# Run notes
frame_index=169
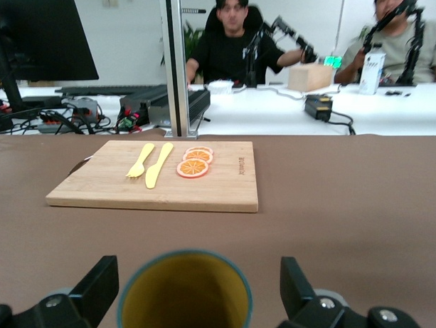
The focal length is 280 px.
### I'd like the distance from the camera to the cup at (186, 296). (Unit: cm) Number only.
21.1

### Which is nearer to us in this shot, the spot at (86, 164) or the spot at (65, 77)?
spot at (86, 164)

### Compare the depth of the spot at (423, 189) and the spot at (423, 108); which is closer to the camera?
spot at (423, 189)

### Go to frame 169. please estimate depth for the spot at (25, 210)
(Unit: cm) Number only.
42.0

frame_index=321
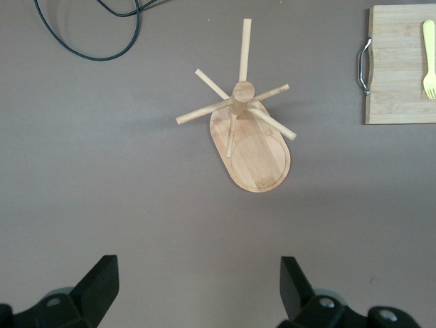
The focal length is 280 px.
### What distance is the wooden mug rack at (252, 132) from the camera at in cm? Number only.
59.4

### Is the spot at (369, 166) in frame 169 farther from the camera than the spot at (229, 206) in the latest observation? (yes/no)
no

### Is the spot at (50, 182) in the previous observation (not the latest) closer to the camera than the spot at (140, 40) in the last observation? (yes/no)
yes

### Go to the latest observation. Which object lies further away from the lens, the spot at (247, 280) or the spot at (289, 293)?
spot at (247, 280)

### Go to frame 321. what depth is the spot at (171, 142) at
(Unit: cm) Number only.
60.6

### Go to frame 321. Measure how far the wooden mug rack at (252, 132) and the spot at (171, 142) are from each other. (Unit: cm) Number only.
17.6

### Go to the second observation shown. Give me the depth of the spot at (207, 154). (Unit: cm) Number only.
60.8

